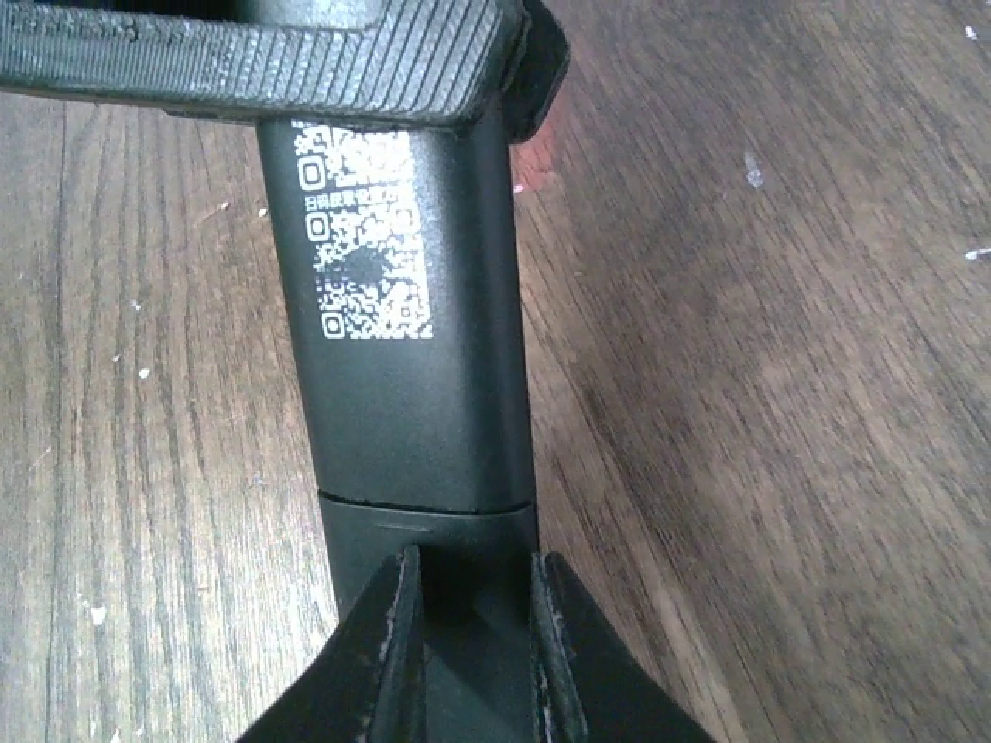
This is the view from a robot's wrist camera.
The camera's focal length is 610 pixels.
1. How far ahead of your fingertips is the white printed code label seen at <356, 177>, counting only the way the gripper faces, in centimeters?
1.3 centimeters.
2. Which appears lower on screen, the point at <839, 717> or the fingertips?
The point at <839, 717>.
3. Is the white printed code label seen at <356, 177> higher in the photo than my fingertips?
Yes.
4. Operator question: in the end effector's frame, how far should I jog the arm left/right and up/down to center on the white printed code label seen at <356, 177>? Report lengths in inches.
Left 0.8 inches, then up 2.4 inches.
